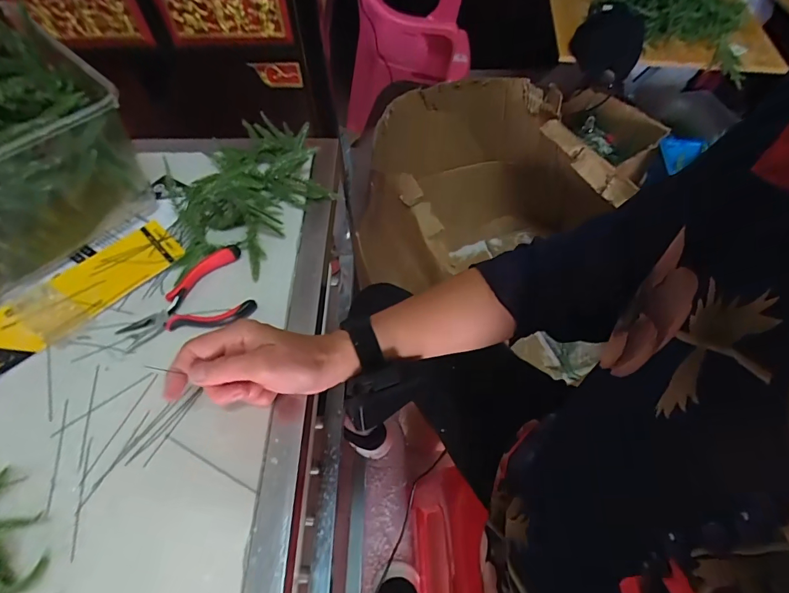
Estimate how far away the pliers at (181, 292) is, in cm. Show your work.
Edges: (126, 350), (257, 304)
True size parallel to the image plane ~ 14.0 cm
Size in pixels = sqrt((257 - 126)**2 + (350 - 304)**2) = 139 px
Focal length ~ 420 px
Depth = focal length * true size / size in pixels = 420 * 14.0 / 139 = 42.3 cm
